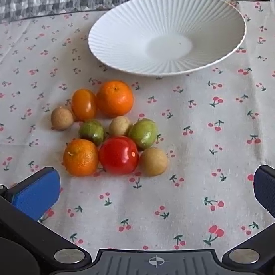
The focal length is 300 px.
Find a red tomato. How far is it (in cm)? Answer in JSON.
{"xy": [119, 154], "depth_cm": 27.0}
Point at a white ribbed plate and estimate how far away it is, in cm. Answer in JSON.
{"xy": [116, 20], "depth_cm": 44.5}
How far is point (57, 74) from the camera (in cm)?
41.5
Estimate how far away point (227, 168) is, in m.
0.27
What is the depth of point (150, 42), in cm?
43.7
